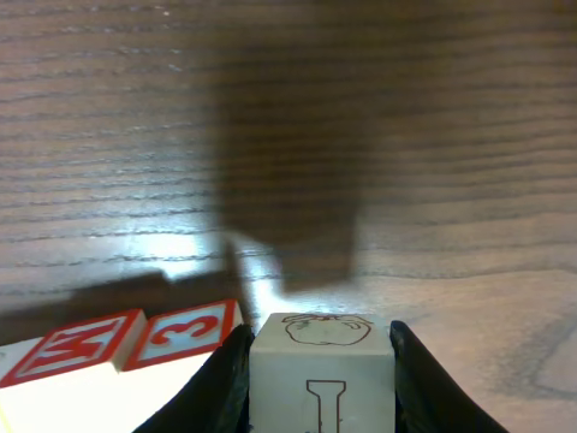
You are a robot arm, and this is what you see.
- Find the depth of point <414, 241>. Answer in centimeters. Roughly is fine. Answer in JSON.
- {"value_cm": 13}
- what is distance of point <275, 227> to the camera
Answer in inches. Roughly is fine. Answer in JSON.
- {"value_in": 5}
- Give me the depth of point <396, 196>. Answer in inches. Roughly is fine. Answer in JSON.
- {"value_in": 5}
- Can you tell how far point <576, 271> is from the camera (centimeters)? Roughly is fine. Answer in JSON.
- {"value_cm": 14}
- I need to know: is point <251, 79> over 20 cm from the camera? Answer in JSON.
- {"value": false}
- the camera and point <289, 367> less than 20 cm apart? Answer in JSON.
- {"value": true}
